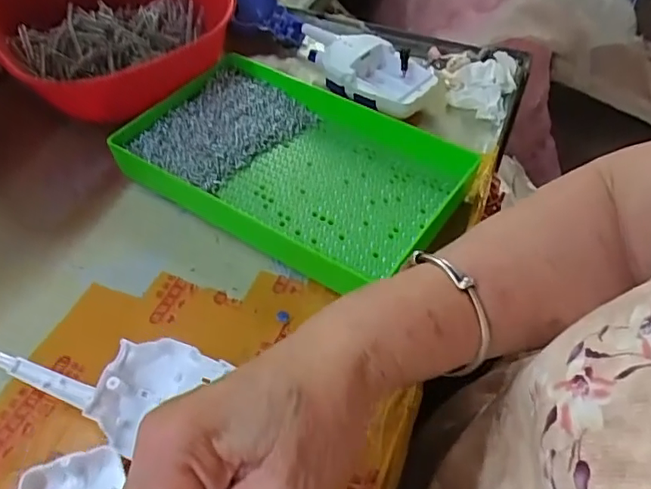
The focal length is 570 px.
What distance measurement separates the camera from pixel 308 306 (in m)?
0.373

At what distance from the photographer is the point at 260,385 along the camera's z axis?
0.213m

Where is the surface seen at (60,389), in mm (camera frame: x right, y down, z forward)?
(-145, 80, 312)

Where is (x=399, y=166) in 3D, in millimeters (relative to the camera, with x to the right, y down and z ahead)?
(59, -62, 450)

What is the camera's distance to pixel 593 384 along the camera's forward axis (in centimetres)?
19.9

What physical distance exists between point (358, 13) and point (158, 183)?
61.0cm

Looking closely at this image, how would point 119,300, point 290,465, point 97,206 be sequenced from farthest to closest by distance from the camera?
point 97,206 → point 119,300 → point 290,465

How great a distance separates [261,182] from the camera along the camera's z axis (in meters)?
0.432

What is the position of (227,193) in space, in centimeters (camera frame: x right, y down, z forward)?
(-7.3, -3.8, 42.2)

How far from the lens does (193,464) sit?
7.67 inches

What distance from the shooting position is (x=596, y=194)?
12.50 inches

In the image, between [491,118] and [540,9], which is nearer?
[491,118]

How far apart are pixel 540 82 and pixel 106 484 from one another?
1070 millimetres

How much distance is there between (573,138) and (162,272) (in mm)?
1248

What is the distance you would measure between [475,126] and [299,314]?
0.806 feet

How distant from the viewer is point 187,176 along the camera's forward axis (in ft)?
1.384

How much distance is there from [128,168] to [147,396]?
0.587ft

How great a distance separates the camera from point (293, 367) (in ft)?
0.724

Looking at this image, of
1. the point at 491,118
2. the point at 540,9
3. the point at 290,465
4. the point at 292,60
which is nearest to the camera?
the point at 290,465

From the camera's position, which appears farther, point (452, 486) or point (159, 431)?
point (452, 486)

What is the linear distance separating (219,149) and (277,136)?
0.050m

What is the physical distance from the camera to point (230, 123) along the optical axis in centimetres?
45.6

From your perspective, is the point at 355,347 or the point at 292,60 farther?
the point at 292,60
